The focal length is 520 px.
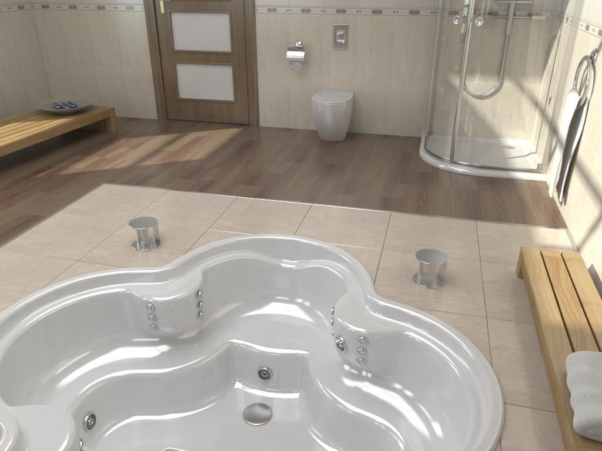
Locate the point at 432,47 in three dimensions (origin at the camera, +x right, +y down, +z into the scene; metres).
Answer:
(1.09, -1.48, 4.33)

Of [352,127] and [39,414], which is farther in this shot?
[352,127]

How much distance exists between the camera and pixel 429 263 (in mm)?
2384

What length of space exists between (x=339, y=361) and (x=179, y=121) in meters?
3.42

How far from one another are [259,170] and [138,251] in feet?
4.52

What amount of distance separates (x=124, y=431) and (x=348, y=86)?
334cm

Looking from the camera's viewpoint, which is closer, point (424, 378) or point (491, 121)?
point (424, 378)

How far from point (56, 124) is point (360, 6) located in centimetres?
268

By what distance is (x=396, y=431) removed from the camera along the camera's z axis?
2.18 meters

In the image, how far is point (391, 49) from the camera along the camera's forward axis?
14.5 ft

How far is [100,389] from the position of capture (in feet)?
8.02

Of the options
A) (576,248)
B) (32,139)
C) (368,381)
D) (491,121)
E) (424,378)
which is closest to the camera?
(424,378)

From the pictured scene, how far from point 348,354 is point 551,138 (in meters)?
2.29

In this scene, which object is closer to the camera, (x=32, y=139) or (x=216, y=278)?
(x=216, y=278)

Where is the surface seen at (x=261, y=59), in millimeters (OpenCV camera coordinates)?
(-360, -1510, 4724)

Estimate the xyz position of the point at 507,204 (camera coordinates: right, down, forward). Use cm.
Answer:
(131, -13, 331)

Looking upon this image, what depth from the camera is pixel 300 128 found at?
4911 mm

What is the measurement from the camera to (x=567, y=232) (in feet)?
9.66

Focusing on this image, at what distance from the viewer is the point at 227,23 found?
15.4 ft

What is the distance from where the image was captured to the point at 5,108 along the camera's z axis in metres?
4.88

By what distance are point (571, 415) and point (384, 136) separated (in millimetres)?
3421

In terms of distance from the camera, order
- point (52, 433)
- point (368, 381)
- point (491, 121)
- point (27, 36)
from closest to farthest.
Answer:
point (52, 433) < point (368, 381) < point (491, 121) < point (27, 36)

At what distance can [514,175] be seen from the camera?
12.2ft
